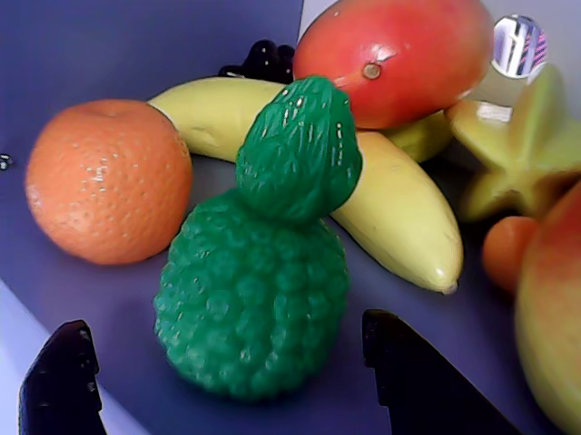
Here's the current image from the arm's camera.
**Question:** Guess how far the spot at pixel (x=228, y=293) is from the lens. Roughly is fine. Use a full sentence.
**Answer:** The distance between the lens and the spot at pixel (x=228, y=293) is 115 mm.

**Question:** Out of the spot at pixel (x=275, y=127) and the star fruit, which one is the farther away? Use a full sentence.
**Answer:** Between the star fruit and the spot at pixel (x=275, y=127), the one that lies farther from the camera is the star fruit.

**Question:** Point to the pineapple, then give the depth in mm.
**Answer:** (x=254, y=307), 115 mm

